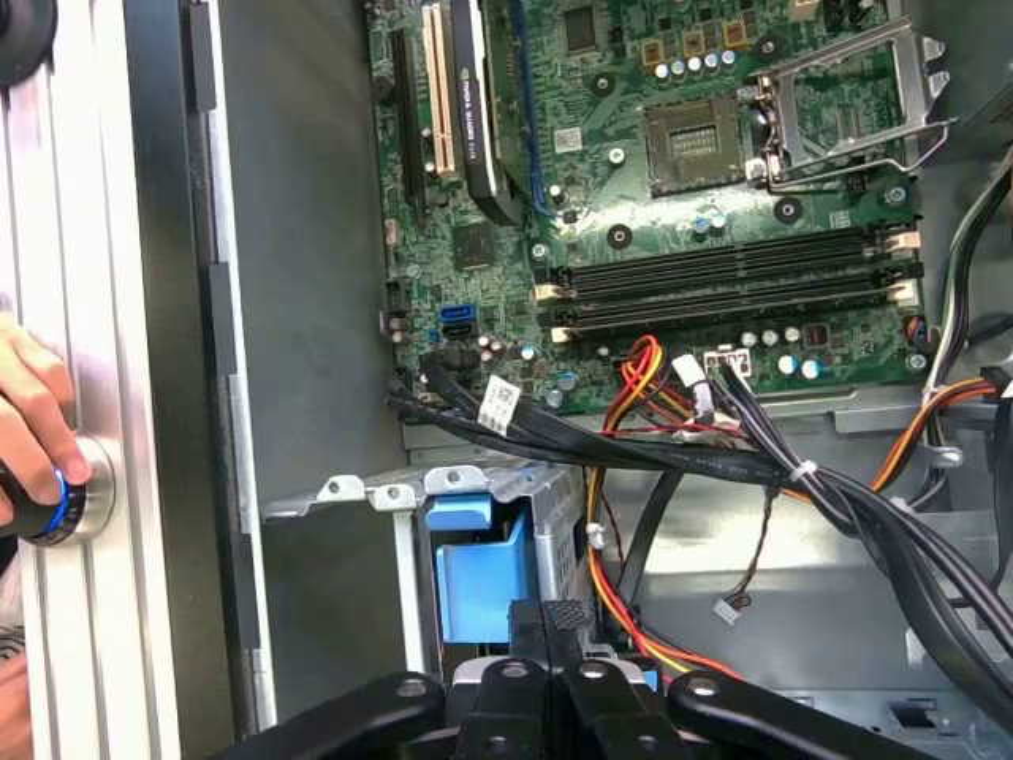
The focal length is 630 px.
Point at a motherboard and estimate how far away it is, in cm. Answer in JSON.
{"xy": [697, 159], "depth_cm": 28.8}
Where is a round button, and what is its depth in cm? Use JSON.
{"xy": [72, 499], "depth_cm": 37.2}
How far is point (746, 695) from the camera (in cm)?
10.3
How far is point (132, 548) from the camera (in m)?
0.39
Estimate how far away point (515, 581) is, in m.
0.17
